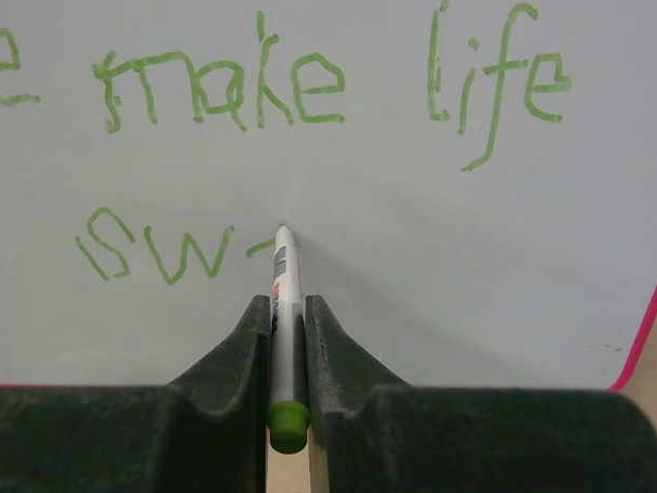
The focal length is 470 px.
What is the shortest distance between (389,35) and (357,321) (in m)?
0.135

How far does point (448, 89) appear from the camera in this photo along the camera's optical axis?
0.196 metres

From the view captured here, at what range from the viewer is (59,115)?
194 millimetres

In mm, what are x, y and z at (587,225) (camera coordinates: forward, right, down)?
(224, 120, -9)

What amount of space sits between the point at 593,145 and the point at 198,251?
184mm

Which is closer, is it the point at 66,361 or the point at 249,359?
the point at 249,359

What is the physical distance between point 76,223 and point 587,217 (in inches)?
9.48

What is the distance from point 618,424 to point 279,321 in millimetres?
97

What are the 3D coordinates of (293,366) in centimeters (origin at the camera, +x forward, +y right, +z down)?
(10.4, -0.8, 2.7)

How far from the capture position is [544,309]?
0.242 meters

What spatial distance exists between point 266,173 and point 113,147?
2.72 inches

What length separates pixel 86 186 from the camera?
0.681ft

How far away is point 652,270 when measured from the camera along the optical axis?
23.4 cm

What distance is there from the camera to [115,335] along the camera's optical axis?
0.790ft

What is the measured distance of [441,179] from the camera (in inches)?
8.35

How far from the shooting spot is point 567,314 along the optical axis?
9.58 inches

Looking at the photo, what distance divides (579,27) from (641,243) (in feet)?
0.347

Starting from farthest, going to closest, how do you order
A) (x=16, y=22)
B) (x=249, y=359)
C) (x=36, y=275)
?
1. (x=36, y=275)
2. (x=16, y=22)
3. (x=249, y=359)

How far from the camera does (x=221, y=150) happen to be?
203mm

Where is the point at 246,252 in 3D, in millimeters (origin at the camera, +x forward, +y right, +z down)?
(224, -40, 3)

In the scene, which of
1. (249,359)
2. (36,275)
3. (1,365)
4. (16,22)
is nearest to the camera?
(249,359)

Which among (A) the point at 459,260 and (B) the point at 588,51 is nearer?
(B) the point at 588,51
